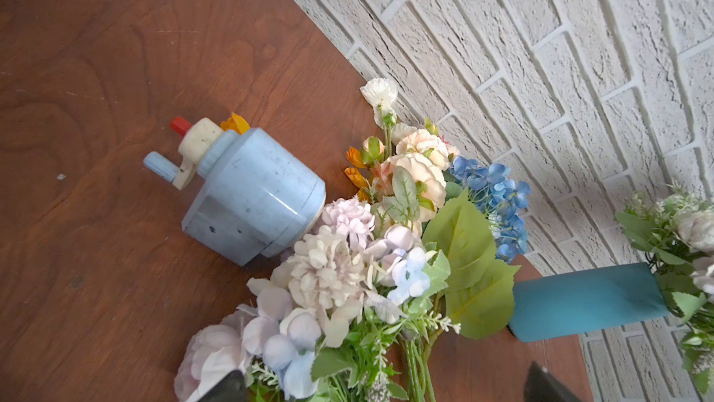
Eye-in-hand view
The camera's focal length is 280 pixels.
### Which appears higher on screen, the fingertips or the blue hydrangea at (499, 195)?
The blue hydrangea at (499, 195).

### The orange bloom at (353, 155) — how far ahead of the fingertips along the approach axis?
Approx. 26.6 cm.

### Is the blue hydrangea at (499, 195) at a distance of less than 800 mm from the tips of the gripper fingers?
Yes.

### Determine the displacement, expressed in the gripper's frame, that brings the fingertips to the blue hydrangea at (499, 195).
17.4 cm right; 7.2 cm down; 33.1 cm forward.

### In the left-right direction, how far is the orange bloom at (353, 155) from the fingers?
3.5 cm left.

